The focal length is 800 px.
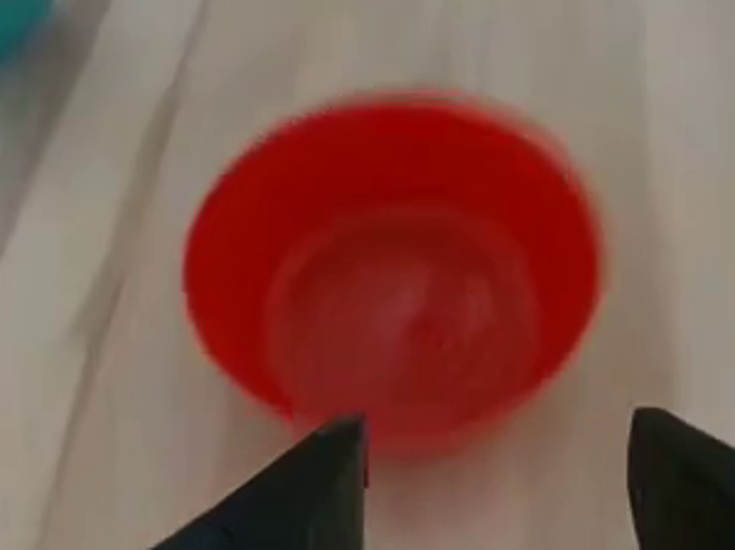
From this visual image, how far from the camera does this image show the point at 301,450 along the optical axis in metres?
0.091

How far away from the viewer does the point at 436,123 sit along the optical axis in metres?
0.248

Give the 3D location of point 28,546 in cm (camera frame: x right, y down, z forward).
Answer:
(-9.8, 7.9, 23.2)

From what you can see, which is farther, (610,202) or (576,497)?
(610,202)

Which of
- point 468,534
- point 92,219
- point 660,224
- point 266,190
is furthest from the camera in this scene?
point 92,219

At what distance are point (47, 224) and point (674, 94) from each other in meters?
0.243

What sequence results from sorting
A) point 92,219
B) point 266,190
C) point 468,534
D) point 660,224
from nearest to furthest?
point 468,534 → point 266,190 → point 660,224 → point 92,219

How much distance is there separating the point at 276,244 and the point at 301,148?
0.032 meters

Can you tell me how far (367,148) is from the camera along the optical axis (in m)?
0.256

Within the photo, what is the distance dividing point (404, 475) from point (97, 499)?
0.091 meters

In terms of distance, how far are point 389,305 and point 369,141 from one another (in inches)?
2.09

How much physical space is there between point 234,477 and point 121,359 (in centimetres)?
5.8

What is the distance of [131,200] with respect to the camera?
0.302 m

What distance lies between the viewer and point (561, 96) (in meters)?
0.311

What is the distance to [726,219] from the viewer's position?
0.272 meters

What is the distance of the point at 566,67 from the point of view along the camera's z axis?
1.052 ft

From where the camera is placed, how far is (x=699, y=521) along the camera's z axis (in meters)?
0.080

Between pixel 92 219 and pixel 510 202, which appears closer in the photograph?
pixel 510 202

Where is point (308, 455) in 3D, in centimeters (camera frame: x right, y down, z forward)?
(-0.7, 2.0, 9.0)

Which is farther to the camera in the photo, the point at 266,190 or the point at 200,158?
the point at 200,158

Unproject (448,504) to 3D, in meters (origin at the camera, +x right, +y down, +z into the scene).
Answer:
(0.024, 0.066, 0.226)

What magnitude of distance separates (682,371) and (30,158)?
0.829ft

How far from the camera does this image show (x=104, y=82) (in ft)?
1.114
